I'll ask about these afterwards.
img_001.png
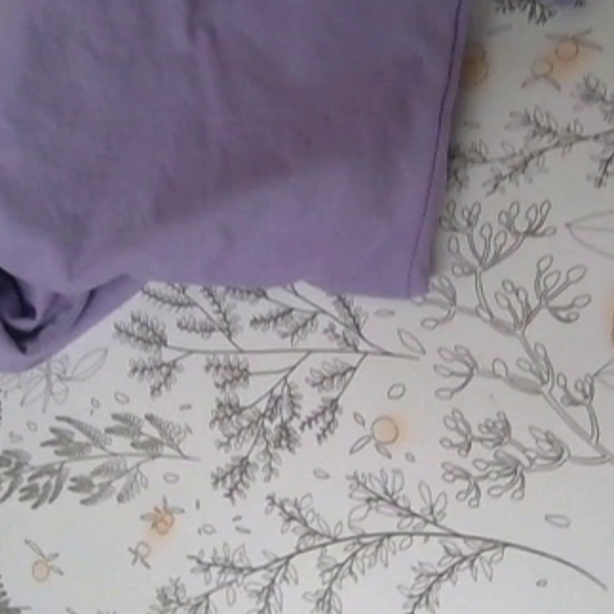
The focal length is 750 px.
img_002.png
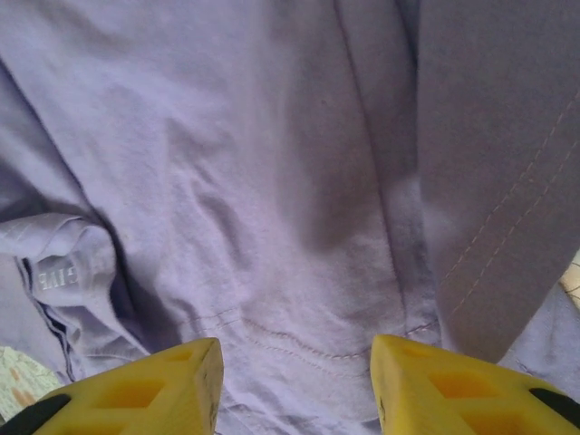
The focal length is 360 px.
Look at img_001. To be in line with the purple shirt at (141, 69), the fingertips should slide 5 cm left.
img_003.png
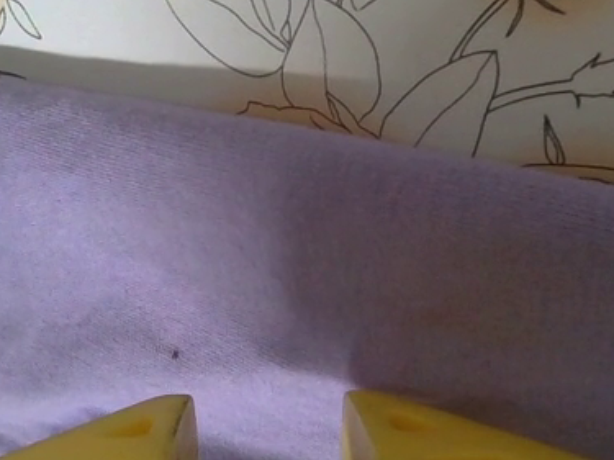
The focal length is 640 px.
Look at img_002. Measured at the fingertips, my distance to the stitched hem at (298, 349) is 7 cm.
